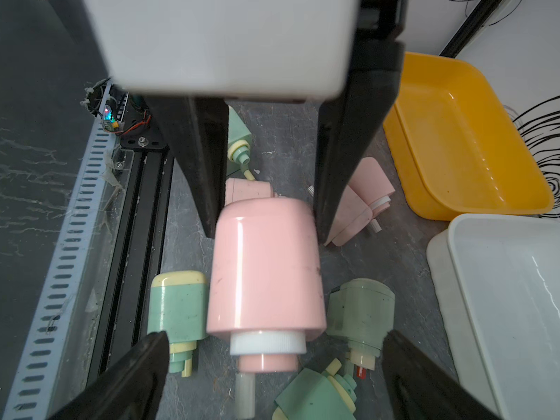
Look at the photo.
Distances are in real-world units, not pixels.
- the point at (298, 258)–the point at (218, 252) distance: 3.9 cm
- depth excess of the point at (8, 64) over the point at (293, 315): 30.4 cm
- the point at (380, 19) range from camera: 8.8 cm
- the point at (465, 331) distance from viewpoint: 30.5 cm
- more remote of the point at (218, 252) and the point at (160, 172): the point at (160, 172)
- distance camera to the point at (298, 258): 10.7 cm
